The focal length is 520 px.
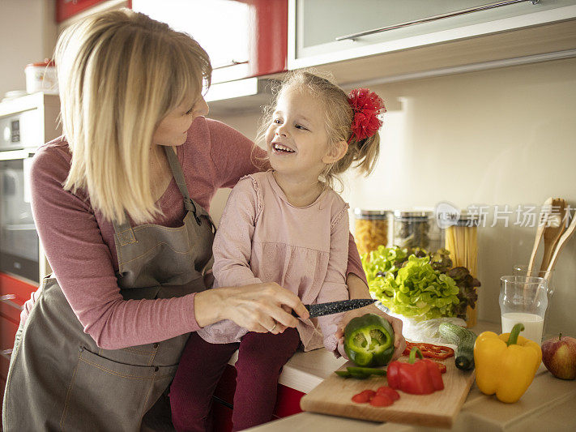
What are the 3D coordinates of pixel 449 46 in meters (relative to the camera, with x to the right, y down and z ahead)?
(0.35, -0.36, 1.12)

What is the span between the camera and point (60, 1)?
2474 mm

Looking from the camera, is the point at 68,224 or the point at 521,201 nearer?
the point at 68,224

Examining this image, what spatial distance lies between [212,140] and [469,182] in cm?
71

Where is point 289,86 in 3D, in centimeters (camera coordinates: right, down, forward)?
(0, -29, 117)

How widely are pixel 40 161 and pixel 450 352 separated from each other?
0.87 metres

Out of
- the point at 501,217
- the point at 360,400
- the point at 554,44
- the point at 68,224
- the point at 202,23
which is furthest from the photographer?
the point at 202,23

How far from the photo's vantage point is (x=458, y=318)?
129 cm

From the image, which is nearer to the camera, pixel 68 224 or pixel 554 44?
pixel 68 224

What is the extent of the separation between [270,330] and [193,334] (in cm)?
30

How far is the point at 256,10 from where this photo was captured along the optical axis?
4.76 feet

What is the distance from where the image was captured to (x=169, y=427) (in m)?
1.22

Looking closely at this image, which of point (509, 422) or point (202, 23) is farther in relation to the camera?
point (202, 23)

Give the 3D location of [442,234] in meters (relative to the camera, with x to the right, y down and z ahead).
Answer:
(0.43, 0.05, 1.46)

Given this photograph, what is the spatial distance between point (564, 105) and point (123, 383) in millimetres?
1189

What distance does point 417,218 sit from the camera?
1437 mm

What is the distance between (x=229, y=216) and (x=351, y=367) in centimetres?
40

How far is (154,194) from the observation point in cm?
109

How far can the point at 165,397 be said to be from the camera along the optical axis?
1.21 metres

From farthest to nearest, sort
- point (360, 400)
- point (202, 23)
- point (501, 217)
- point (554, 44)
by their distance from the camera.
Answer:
point (202, 23), point (501, 217), point (554, 44), point (360, 400)

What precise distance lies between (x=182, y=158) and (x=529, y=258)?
0.91 metres

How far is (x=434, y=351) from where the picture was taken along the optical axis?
105cm

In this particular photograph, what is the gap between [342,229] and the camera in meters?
1.20
